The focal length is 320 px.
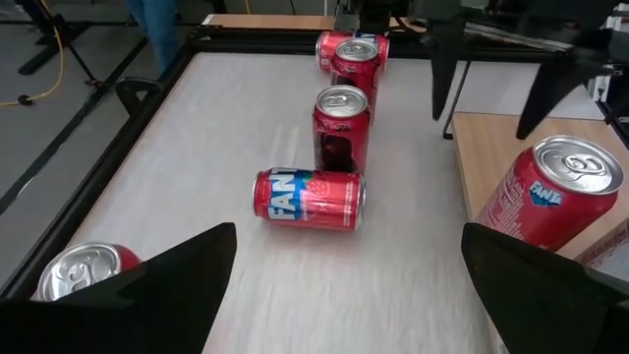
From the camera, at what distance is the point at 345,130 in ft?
1.082

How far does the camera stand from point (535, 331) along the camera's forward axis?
75 mm

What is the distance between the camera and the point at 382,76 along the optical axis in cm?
57.1

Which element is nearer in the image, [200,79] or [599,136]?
[599,136]

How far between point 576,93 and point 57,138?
218.1cm

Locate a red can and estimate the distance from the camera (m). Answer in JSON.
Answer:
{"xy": [310, 197], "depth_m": 0.337}

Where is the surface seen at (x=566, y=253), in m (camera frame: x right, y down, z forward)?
(0.242, 0.071, 0.305)

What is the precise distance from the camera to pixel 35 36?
8.019ft

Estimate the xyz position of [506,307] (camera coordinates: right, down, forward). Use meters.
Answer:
(0.051, 0.034, 0.084)

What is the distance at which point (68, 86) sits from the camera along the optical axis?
202.2 cm

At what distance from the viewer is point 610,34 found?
0.808 ft

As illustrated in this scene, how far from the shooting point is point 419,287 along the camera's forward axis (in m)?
0.333

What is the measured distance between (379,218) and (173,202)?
265 mm

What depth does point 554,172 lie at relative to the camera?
215 mm

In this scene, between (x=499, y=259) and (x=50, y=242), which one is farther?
(x=50, y=242)

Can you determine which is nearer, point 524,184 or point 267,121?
point 524,184

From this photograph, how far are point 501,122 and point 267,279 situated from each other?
36.0cm

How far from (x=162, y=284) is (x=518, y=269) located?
8.4cm
